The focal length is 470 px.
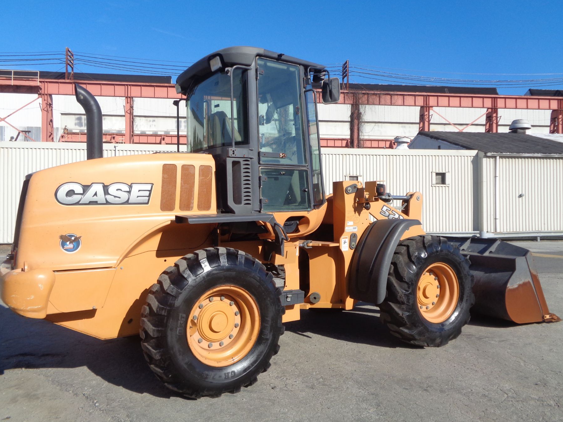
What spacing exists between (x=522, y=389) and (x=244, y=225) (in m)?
2.63

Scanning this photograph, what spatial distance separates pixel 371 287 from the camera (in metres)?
4.62

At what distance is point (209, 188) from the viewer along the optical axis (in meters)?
4.03

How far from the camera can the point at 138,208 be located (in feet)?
12.1

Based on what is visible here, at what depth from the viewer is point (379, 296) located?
4.59 m

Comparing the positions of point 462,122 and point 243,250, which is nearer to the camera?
point 243,250

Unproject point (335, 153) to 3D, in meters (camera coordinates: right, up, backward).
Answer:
(1.83, 1.95, -15.89)

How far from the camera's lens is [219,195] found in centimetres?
407

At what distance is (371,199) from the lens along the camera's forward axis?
16.2 ft

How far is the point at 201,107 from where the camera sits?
4666 millimetres

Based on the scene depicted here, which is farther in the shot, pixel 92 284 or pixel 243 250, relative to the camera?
pixel 243 250

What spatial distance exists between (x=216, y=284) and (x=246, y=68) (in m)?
1.92

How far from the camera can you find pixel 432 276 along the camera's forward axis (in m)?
5.12

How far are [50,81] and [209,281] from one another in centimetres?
2610

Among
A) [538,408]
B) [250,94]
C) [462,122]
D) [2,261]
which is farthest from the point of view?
[462,122]

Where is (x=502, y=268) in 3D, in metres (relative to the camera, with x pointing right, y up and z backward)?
(2.64, -0.68, -5.65)

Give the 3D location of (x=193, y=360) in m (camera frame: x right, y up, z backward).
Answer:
(-0.65, -1.11, -3.48)

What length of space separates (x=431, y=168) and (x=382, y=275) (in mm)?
13040

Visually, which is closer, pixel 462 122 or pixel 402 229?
pixel 402 229

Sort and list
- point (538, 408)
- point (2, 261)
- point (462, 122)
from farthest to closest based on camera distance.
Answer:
point (462, 122) > point (2, 261) > point (538, 408)

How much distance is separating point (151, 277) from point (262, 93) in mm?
1926

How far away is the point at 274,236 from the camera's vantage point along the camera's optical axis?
13.6 ft

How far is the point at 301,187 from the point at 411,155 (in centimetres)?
1294
